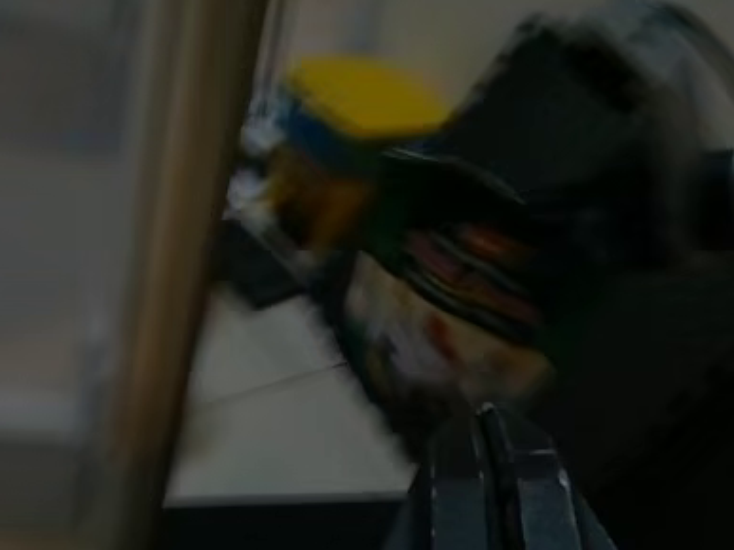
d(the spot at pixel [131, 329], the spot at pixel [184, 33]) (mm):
169
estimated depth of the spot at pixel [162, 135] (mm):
341
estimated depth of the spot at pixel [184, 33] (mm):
313
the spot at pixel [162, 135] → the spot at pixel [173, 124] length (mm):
8
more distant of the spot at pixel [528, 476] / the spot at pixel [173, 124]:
spot at pixel [173, 124]
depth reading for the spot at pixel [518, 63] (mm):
1141
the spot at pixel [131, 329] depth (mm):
413
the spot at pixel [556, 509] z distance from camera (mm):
78
